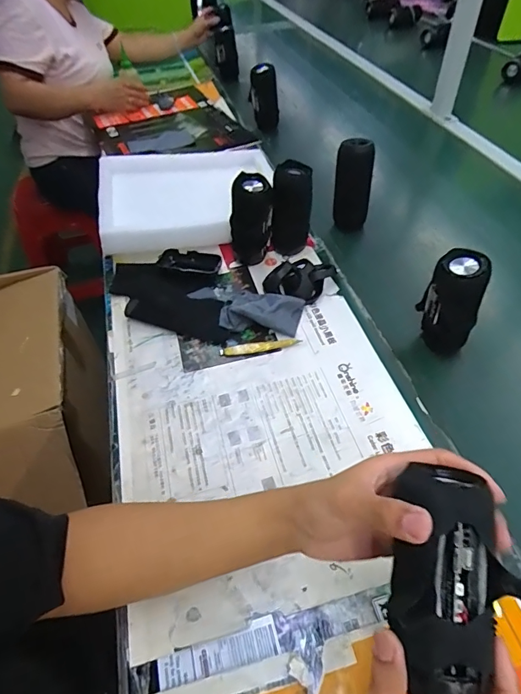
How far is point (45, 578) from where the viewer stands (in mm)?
342

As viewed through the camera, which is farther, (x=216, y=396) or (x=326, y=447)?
(x=216, y=396)

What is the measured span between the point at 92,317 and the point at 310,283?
3.511 ft

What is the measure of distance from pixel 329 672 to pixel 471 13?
4.387 feet

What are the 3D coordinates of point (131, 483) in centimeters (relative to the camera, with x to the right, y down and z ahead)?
(-15.3, 16.2, 50.0)

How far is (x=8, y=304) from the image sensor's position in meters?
0.842

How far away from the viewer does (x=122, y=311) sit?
2.286 ft

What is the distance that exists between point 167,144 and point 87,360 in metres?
0.633

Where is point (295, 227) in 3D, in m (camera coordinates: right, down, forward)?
(0.061, -0.211, 0.745)

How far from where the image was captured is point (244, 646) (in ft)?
1.279

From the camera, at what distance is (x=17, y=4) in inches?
47.07

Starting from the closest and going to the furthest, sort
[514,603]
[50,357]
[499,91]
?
[514,603]
[50,357]
[499,91]

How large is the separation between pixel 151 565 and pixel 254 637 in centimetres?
12.0

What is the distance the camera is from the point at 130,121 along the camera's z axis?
4.058 ft

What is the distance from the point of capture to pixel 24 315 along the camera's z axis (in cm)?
79.1

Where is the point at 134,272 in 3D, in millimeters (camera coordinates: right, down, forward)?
(-223, -133, 748)

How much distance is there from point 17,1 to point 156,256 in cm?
103.5

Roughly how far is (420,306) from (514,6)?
1.677 meters

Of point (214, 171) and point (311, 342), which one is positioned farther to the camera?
point (214, 171)

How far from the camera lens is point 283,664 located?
37.4cm

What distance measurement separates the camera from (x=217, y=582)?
426mm

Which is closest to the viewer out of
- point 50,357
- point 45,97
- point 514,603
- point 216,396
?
point 514,603

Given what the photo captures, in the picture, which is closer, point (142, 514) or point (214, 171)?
point (142, 514)
